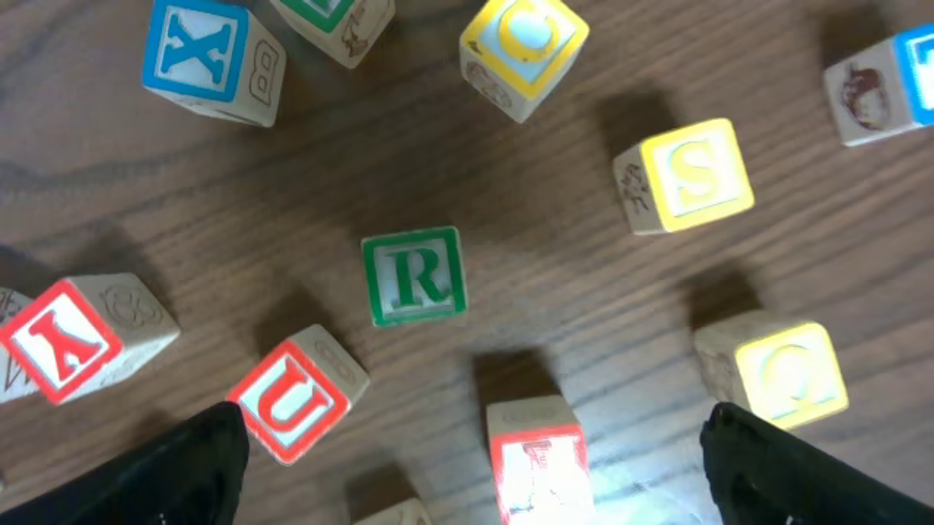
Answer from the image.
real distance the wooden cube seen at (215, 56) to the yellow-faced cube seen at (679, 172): 15 cm
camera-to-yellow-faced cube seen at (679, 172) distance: 15 cm
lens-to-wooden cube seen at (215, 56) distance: 15 cm
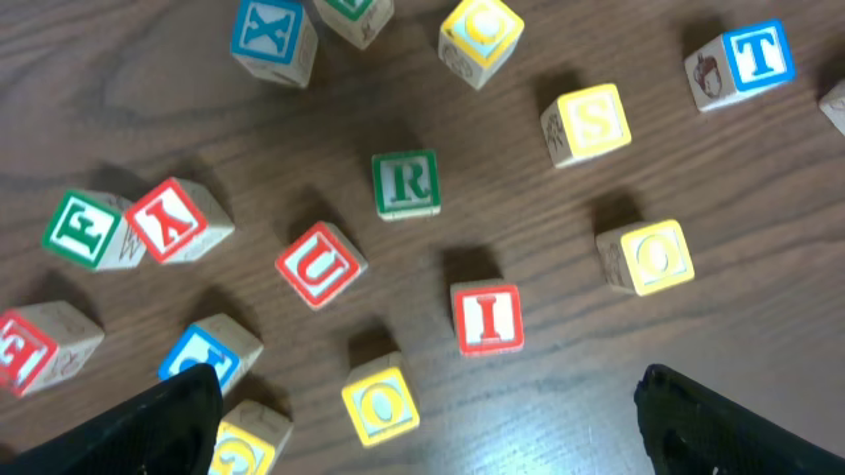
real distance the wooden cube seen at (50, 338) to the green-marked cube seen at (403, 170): 18 cm
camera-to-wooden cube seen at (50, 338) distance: 20 cm
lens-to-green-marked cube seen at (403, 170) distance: 20 cm
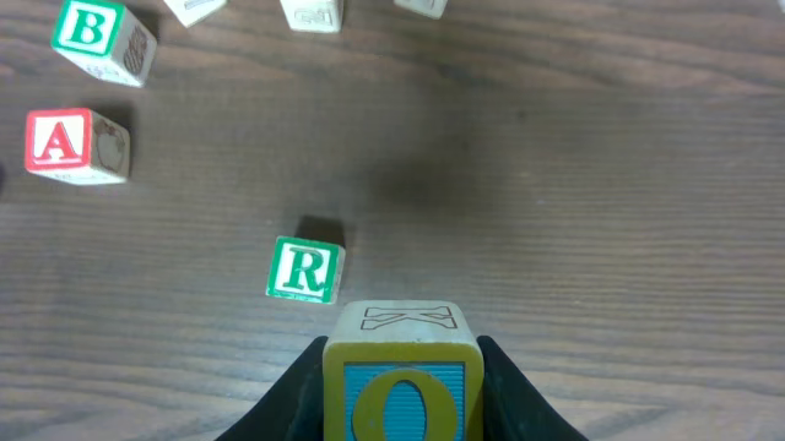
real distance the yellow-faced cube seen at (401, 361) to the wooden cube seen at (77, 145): 20 cm
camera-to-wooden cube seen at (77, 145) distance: 19 cm
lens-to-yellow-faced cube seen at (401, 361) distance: 7 cm
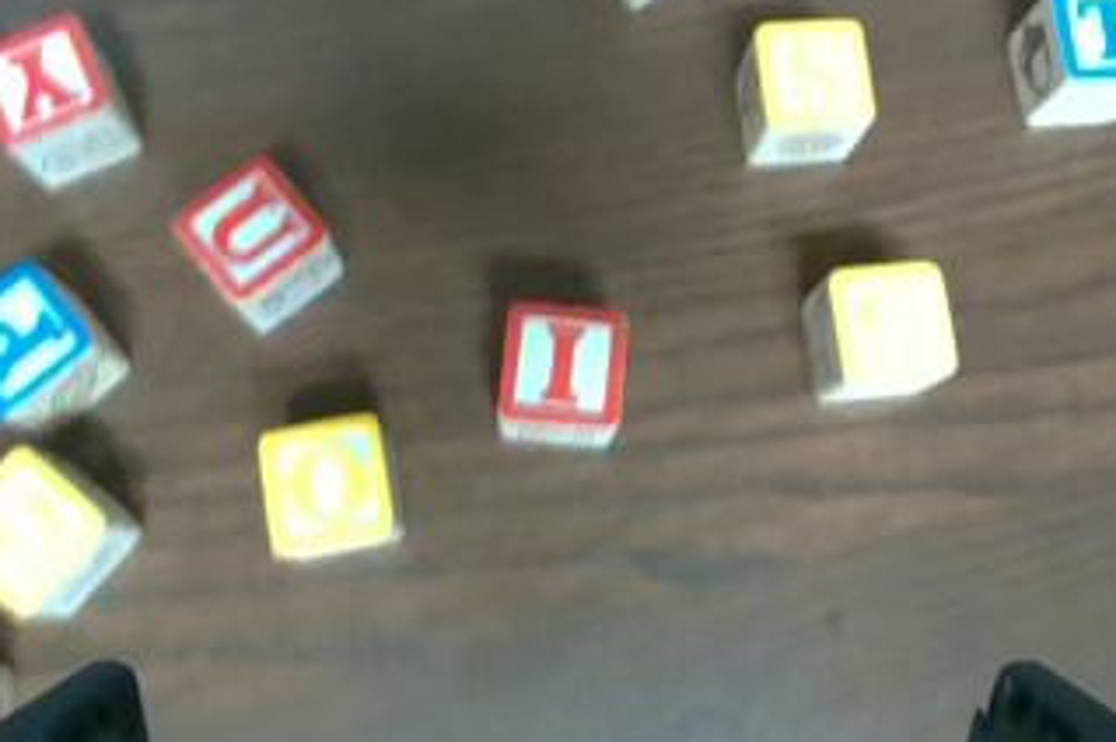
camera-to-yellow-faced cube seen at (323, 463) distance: 28 cm
